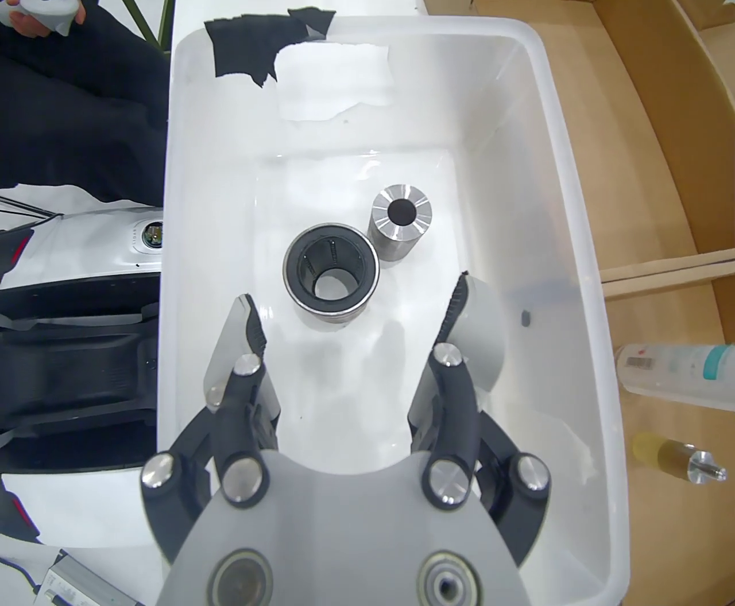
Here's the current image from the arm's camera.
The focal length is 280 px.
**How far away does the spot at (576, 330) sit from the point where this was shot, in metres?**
0.123 metres

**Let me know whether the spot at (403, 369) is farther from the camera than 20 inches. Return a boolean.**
false

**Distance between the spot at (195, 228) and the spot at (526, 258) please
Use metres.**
0.183 metres

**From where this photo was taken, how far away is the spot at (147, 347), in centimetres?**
49.1 centimetres

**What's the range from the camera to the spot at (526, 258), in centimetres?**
15.7 centimetres

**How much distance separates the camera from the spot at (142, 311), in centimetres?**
52.3 centimetres

